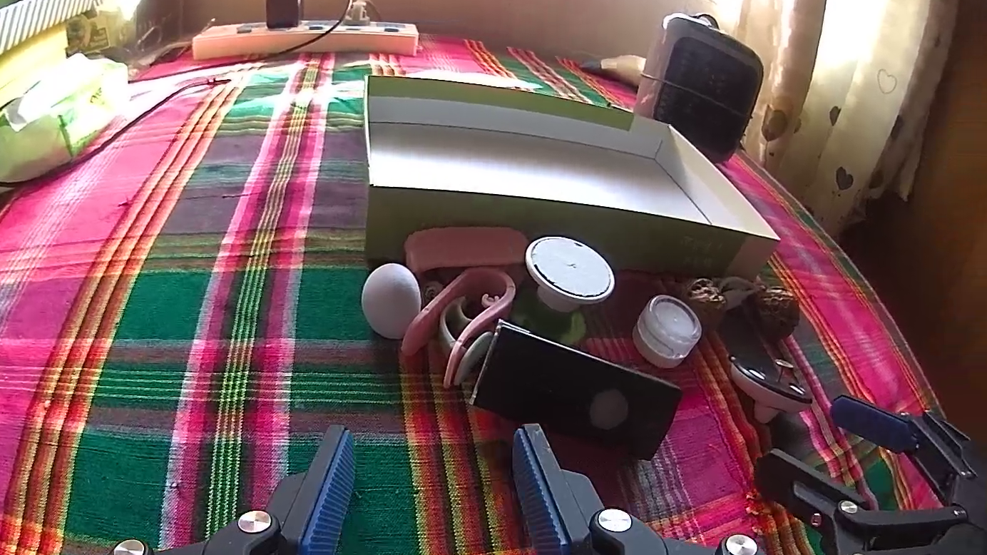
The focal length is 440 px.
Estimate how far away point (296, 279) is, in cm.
17.0
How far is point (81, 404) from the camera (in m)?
0.118
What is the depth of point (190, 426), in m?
0.123
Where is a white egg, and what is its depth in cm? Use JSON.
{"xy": [391, 296], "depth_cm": 14.4}
